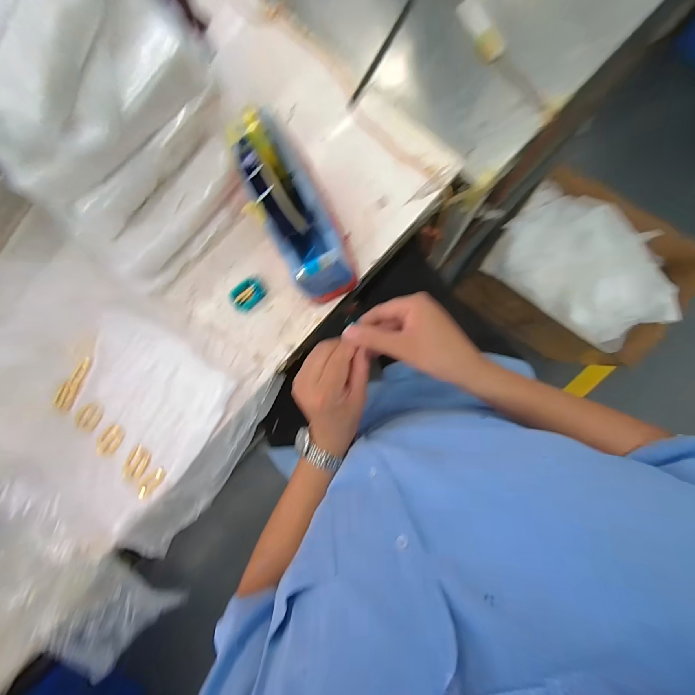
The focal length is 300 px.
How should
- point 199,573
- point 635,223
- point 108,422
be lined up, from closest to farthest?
point 108,422 < point 635,223 < point 199,573

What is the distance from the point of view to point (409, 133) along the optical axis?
37.1 centimetres

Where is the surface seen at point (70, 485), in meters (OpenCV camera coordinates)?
(-0.401, 0.201, 0.433)

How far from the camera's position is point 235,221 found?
0.40 m

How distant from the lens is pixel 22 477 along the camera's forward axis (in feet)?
1.45

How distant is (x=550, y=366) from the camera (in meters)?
1.05

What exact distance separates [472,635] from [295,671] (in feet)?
0.38

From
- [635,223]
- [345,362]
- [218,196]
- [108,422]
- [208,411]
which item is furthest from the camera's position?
[635,223]

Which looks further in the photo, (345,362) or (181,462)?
(181,462)

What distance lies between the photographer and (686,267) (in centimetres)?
69.9

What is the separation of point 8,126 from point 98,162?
62 millimetres

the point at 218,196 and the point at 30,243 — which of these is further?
the point at 30,243

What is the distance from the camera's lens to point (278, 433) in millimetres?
556

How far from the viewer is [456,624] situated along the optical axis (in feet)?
0.55

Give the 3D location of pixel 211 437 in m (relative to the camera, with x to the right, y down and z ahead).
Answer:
(-0.193, 0.128, 0.424)

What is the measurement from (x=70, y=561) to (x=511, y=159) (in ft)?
2.76

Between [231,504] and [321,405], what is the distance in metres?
1.70

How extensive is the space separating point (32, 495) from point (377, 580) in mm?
539

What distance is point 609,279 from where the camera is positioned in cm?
69.4

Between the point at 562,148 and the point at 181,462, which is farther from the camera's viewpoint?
the point at 562,148

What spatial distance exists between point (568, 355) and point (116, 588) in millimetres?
1142

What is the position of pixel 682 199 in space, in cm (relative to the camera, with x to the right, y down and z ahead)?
(112.6, -49.7, 100.1)

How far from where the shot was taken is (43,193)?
29.9 centimetres
